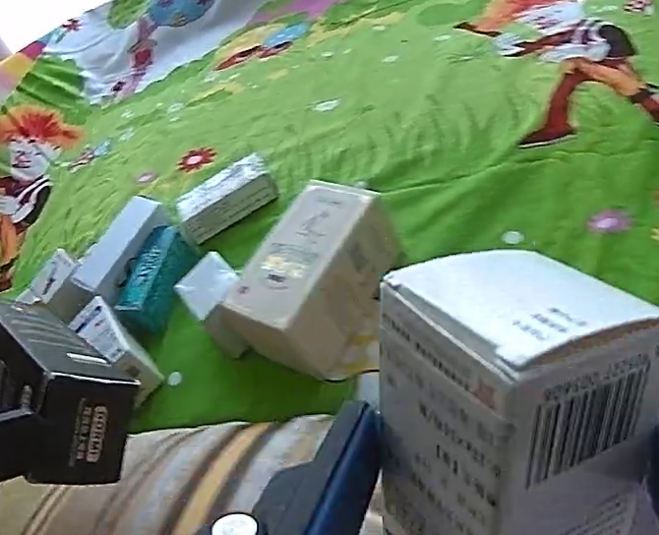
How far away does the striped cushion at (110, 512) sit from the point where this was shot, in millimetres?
236 mm

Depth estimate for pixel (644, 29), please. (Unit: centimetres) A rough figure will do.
42 cm

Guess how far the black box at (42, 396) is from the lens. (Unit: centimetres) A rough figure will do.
17 cm

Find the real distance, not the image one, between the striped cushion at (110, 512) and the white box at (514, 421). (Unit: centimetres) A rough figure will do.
22 cm

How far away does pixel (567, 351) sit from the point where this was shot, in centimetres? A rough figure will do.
8 cm

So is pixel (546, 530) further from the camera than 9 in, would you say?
No

